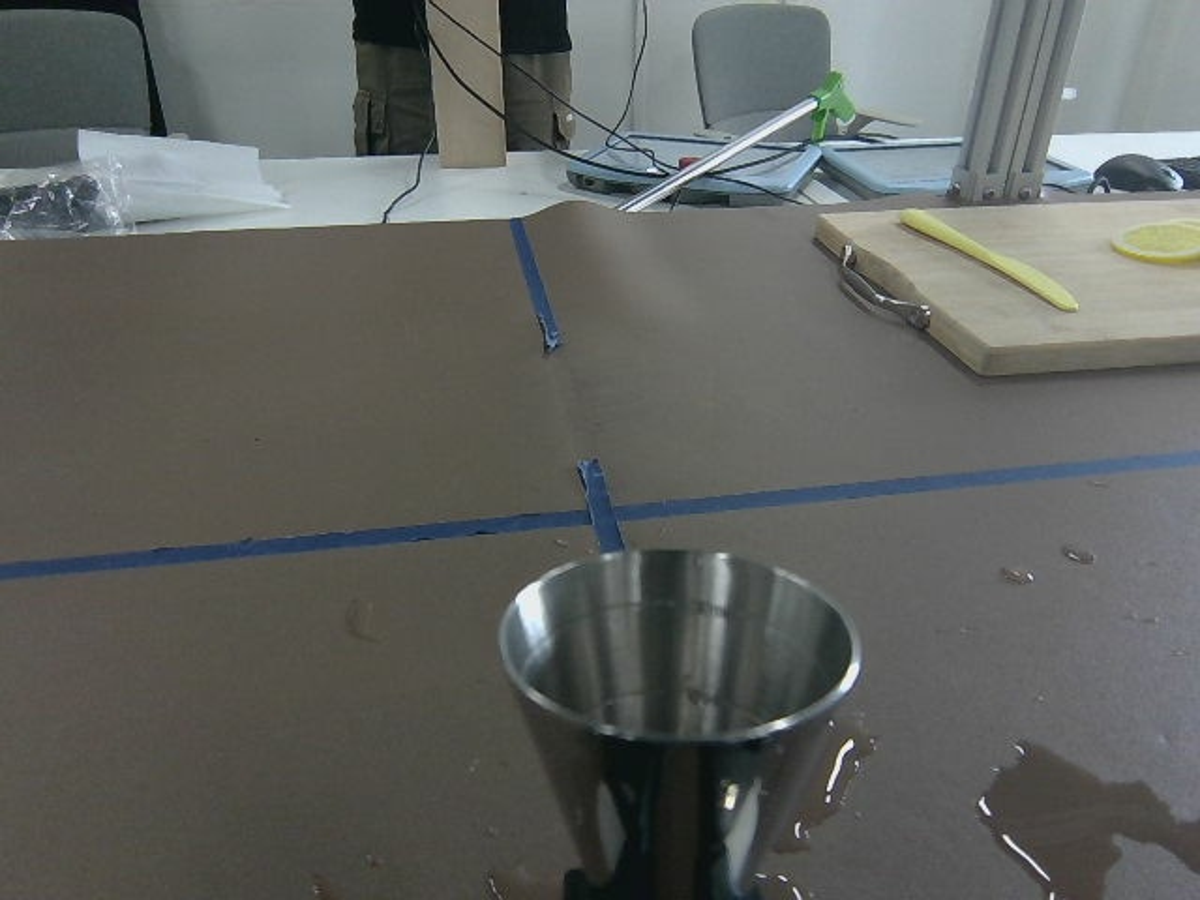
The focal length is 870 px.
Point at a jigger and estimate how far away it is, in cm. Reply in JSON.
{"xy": [681, 675], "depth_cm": 19.4}
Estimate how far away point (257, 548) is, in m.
0.33
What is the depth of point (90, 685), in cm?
27.0
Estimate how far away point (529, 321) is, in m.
0.51
